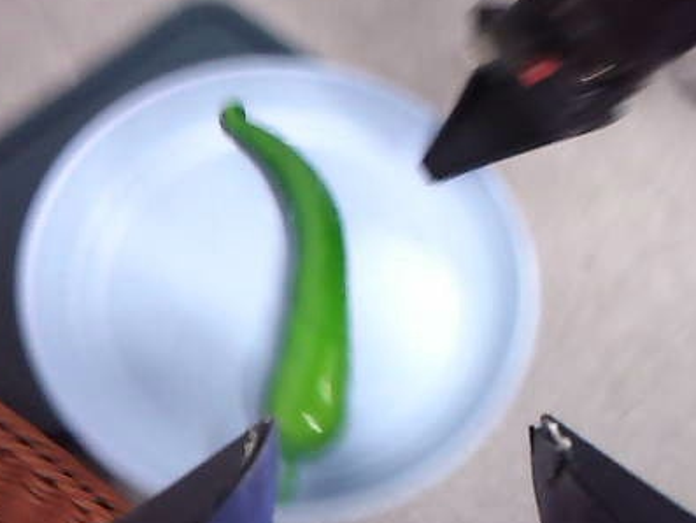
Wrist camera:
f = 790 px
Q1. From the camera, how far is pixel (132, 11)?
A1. 0.520 m.

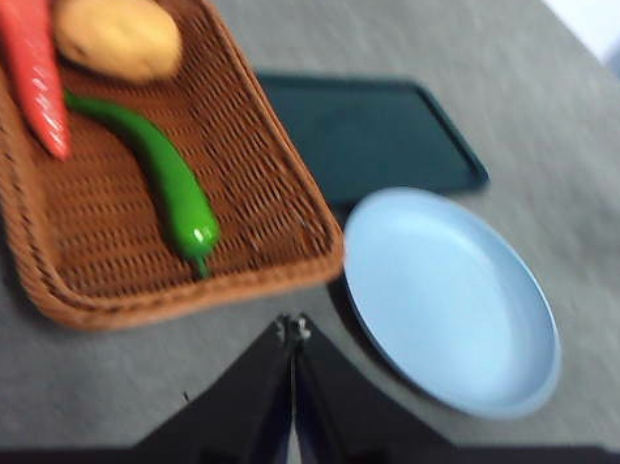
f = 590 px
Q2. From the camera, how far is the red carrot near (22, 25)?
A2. 0.365 m.

